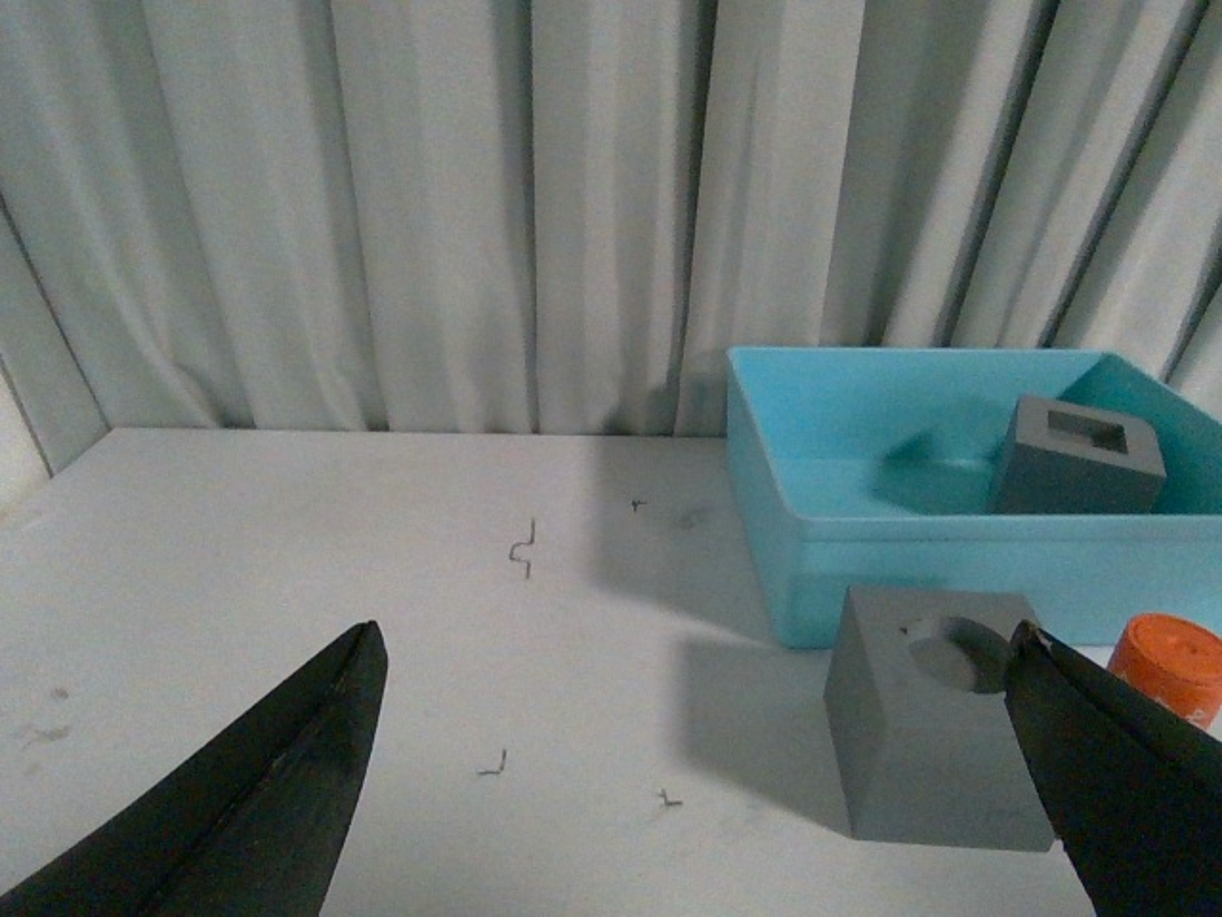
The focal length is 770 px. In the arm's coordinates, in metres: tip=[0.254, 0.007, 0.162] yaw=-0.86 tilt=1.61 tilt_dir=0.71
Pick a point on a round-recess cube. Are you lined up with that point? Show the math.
Round-recess cube: pixel (932, 717)
Spot straight below the gripper: below the image
Error right in the image ≈ 0.132 m
Error up in the image ≈ 0.150 m
Image right, in the arm's axes = (cos(yaw), sin(yaw)) = (cos(-0.86), sin(-0.86)) = (0.652, -0.758)
Image up, in the arm's axes = (-sin(yaw), cos(yaw)) = (0.758, 0.652)
Move = error right × image right + error up × image up = 0.132 × (0.652, -0.758) + 0.150 × (0.758, 0.652) = (0.200, -0.002) m
Goal = tip + move = (0.254, 0.007) + (0.200, -0.002) = (0.454, 0.005) m
Length of the move = √(0.200² + (-0.002)²) = 0.200 m
Lined up (within 0.02 m)? 0.200 ≥ 0.02, so no
